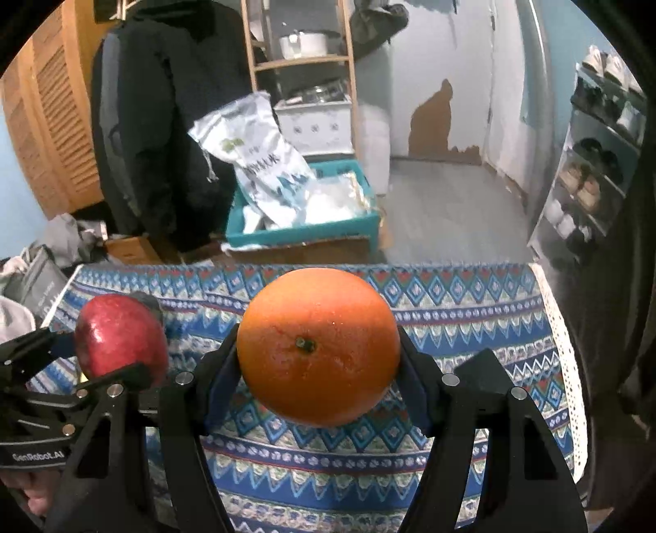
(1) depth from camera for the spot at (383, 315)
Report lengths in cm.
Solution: 8.6 cm
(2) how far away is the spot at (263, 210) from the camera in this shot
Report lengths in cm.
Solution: 59.1 cm
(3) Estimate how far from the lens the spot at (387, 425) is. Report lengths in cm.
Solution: 25.3 cm
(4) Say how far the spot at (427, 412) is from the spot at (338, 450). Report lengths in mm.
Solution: 246 mm
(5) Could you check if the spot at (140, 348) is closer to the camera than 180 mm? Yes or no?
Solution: yes
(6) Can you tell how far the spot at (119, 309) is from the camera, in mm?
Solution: 115 mm
